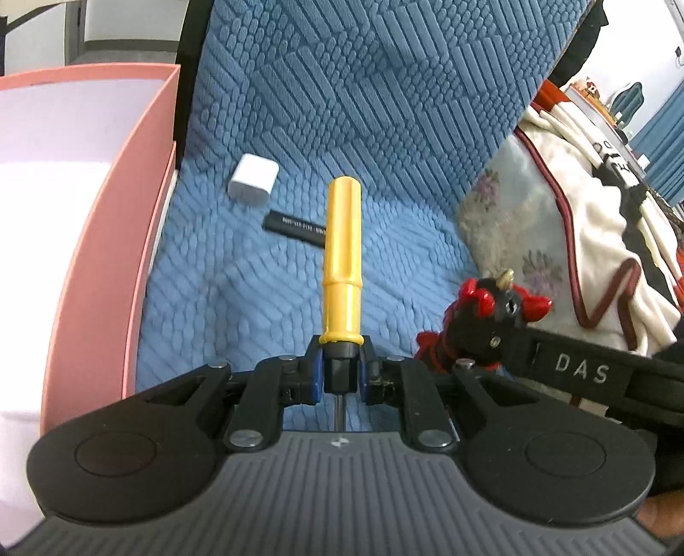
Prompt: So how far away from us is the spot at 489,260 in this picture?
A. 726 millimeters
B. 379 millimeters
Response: B

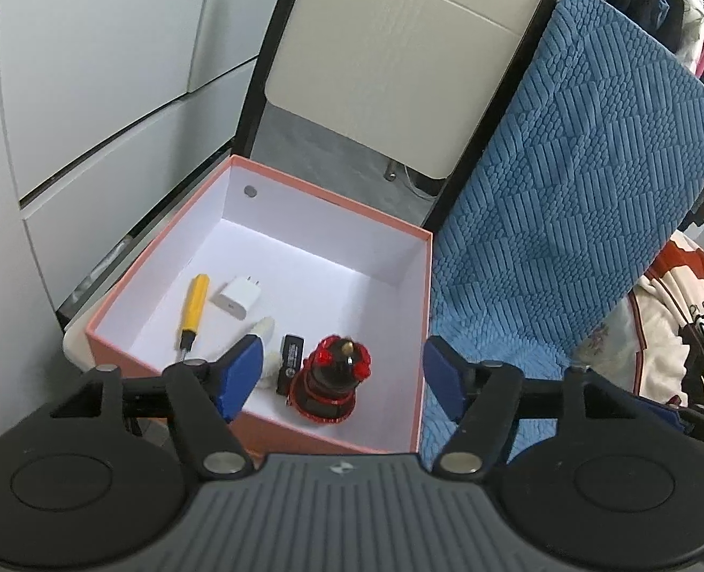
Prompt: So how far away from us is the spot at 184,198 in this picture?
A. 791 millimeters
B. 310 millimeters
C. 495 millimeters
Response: A

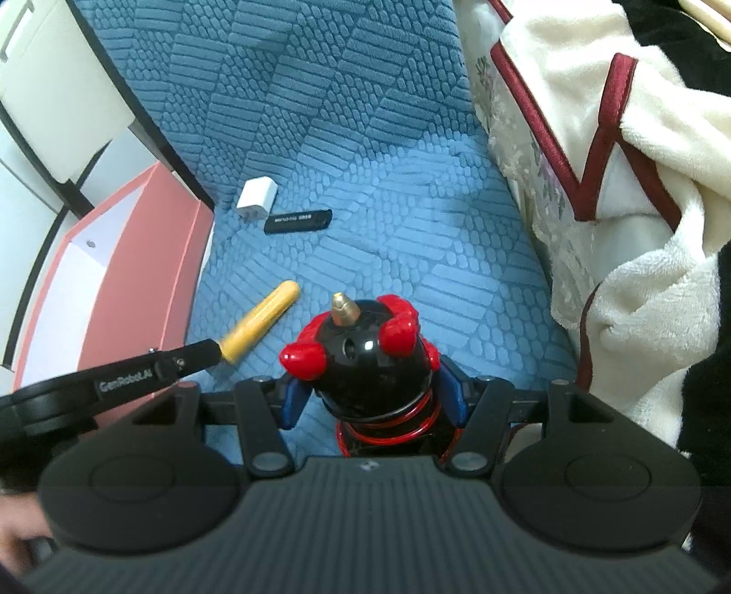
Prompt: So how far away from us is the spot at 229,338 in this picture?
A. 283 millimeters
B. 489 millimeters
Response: A

